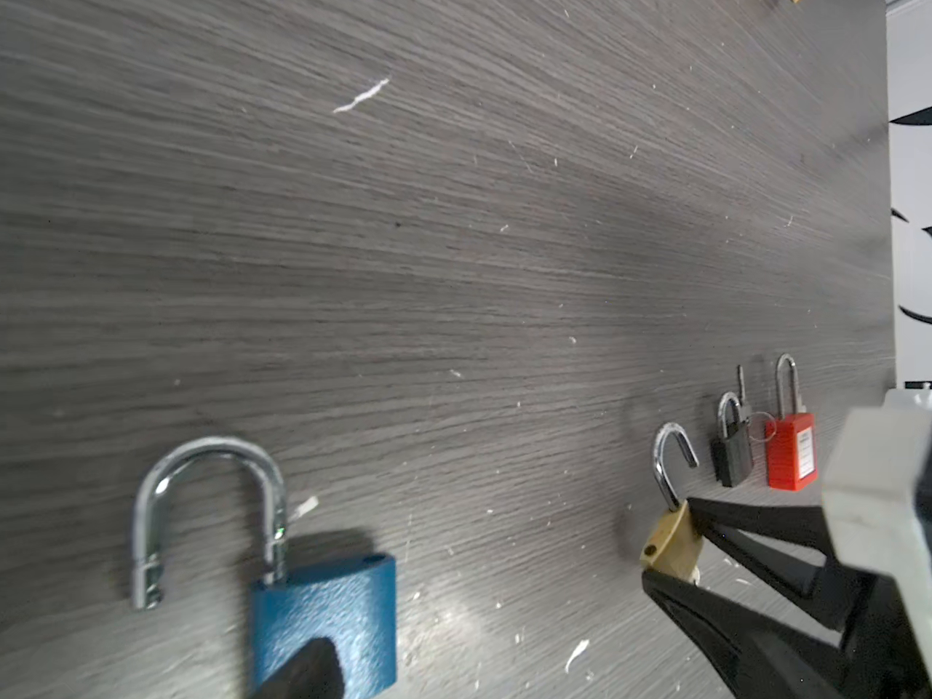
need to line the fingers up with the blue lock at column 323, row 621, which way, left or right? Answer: Left, that's it.
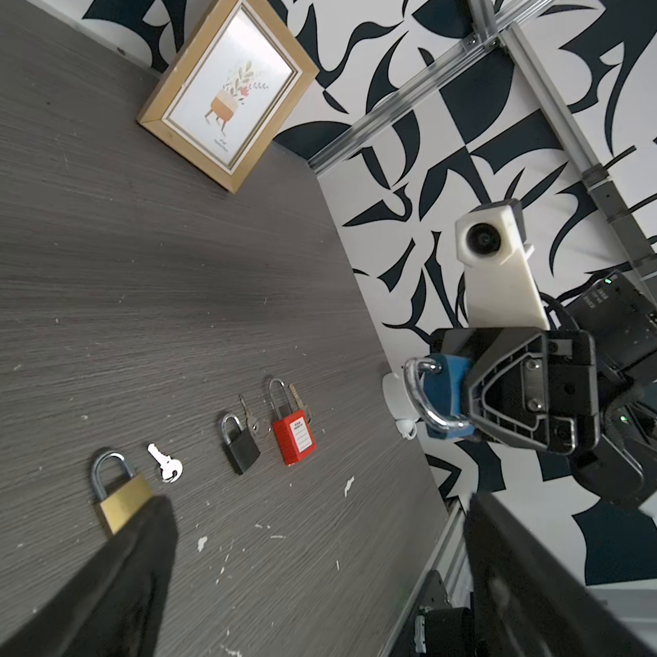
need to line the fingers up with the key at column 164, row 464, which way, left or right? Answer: Left, that's it.
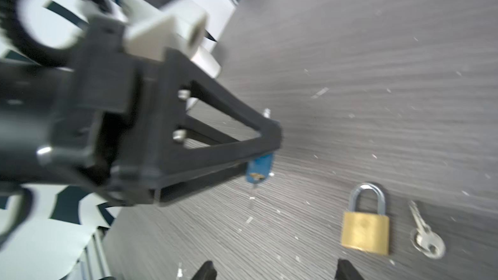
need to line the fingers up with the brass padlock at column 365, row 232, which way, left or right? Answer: Right, that's it.
